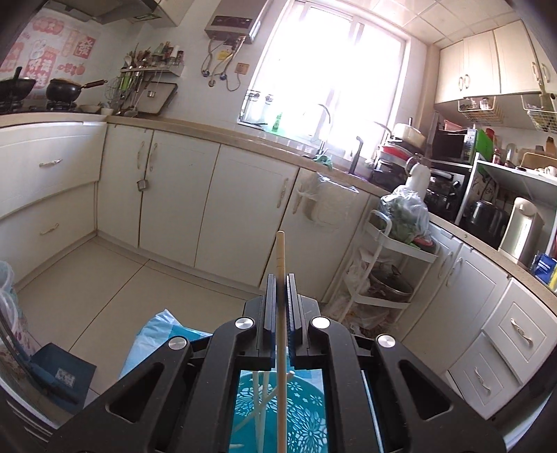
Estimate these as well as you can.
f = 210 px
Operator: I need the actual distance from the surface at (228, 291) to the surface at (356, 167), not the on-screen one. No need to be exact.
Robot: That's roughly 118 cm.
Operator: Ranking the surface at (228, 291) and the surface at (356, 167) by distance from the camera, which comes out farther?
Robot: Farther: the surface at (356, 167)
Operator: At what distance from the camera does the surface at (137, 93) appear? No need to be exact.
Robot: 107 cm or so.
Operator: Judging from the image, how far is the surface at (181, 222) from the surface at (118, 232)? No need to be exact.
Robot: It comes to 47 cm.
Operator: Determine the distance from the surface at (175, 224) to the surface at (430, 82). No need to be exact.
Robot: The distance is about 211 cm.
